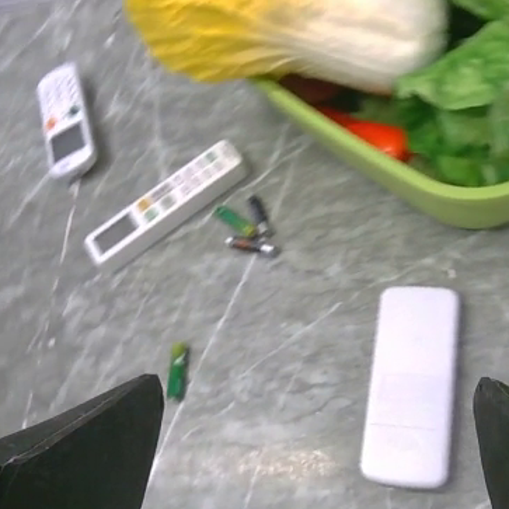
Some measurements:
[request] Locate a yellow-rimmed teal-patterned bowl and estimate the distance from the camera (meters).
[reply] This image doesn't seem to have a yellow-rimmed teal-patterned bowl in it.
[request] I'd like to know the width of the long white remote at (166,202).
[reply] ~0.040 m
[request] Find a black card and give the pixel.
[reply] This image doesn't seem to have a black card in it.
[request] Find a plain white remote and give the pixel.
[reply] (411,384)
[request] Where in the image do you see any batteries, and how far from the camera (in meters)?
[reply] (246,227), 0.446 m
